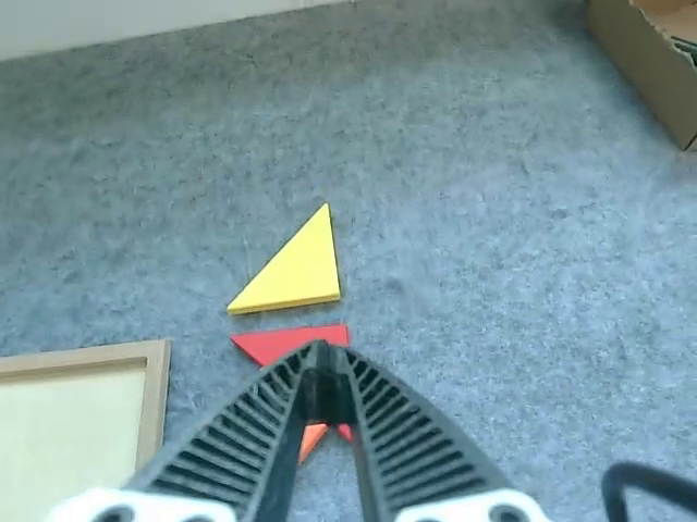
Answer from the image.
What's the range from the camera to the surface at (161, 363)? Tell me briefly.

From where the picture was taken, the surface at (161, 363) is about 272mm away.

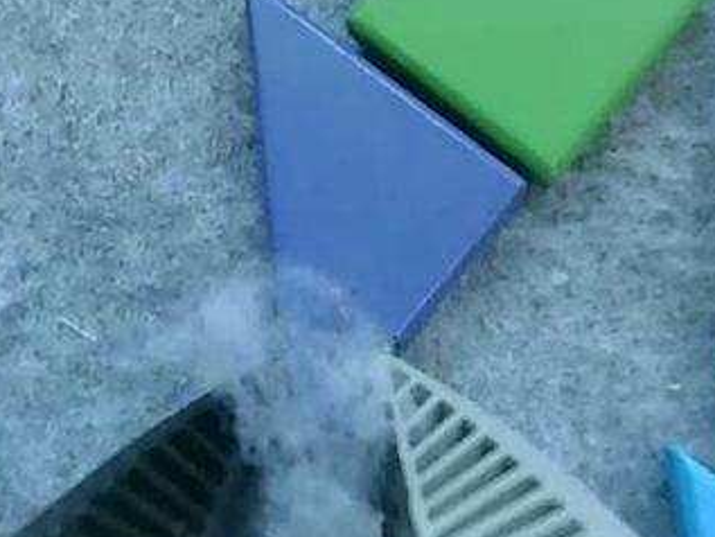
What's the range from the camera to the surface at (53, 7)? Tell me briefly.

From where the picture was taken, the surface at (53, 7) is about 144mm away.

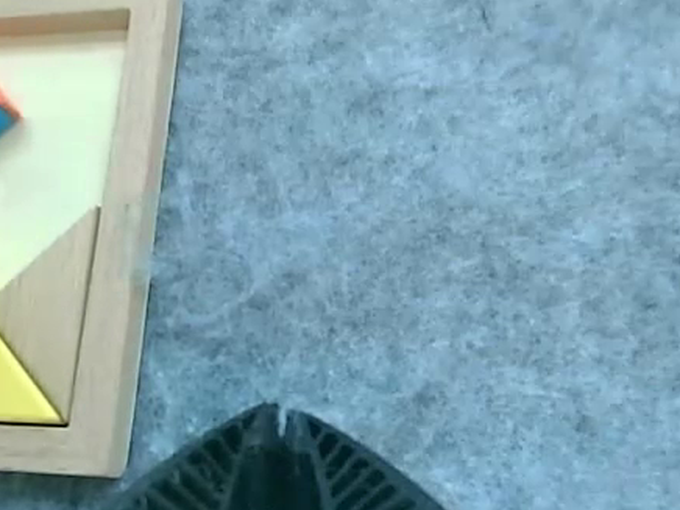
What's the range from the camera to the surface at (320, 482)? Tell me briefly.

From where the picture was taken, the surface at (320, 482) is about 104mm away.

